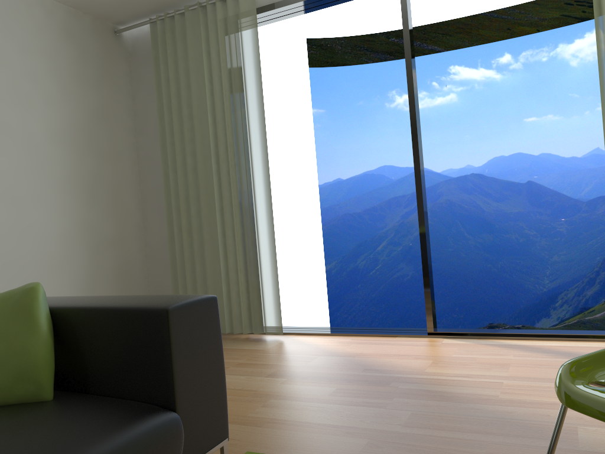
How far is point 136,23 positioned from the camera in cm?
444

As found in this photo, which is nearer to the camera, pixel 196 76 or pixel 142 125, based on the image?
pixel 196 76

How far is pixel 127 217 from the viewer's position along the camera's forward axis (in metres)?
4.41

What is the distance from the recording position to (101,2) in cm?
400

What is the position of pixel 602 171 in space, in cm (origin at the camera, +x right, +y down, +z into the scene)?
(477, -88, 832)

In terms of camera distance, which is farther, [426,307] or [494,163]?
[494,163]

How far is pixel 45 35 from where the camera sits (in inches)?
150

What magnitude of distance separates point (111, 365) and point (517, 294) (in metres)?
8.62

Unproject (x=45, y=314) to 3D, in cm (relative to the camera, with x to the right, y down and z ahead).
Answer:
(-79, 27, 160)

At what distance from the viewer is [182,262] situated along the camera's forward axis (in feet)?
13.9

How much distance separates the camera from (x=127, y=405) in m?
1.46

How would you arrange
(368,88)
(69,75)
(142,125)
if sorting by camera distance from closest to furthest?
1. (69,75)
2. (142,125)
3. (368,88)

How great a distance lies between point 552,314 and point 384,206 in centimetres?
337

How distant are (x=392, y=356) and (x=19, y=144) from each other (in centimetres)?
283

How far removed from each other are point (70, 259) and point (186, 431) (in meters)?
2.75

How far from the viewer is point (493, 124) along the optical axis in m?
9.08

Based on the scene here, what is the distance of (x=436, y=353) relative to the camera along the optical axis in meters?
3.09

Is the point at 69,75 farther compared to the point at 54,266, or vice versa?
the point at 69,75

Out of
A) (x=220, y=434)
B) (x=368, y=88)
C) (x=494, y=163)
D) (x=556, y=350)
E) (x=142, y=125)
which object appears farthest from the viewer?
(x=368, y=88)

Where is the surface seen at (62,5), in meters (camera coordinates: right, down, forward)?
(-1.82, -1.68, 3.97)

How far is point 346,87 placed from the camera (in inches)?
382

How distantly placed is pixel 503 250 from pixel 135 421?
28.5ft

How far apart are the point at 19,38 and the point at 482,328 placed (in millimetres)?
8242
